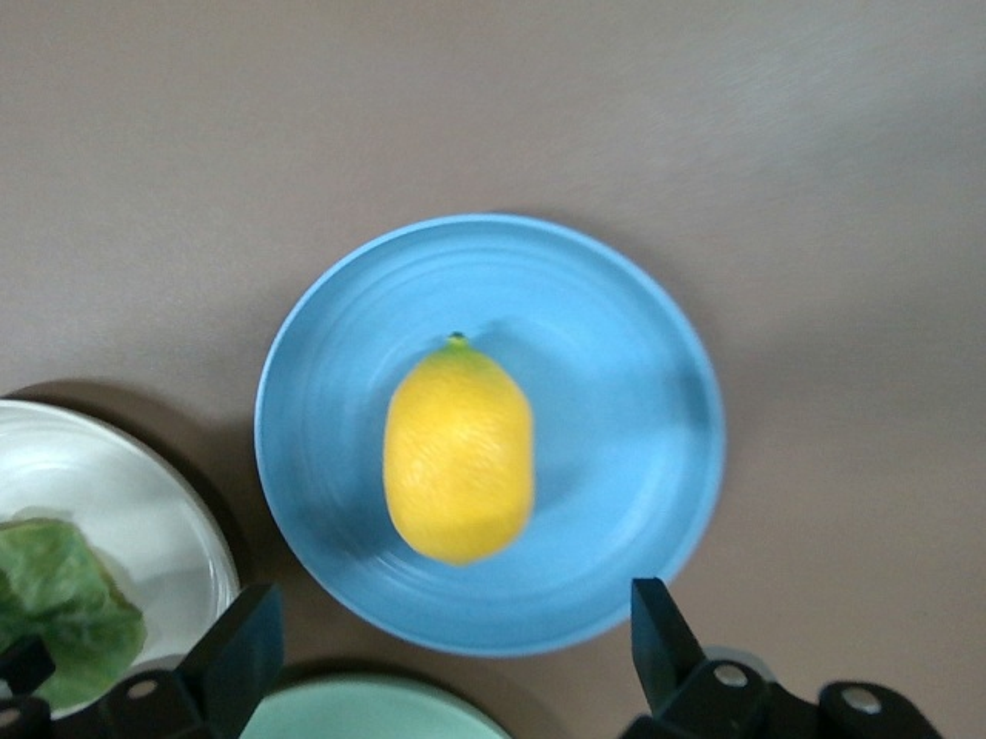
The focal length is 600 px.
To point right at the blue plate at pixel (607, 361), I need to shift 2.3 in to the right and 2.1 in up.
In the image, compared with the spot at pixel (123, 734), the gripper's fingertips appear higher.
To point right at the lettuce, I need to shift 7.5 in to the left and 2.2 in down.
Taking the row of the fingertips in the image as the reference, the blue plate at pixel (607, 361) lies above it.
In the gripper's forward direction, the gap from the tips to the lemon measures 2.0 in.
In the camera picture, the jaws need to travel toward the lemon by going up.
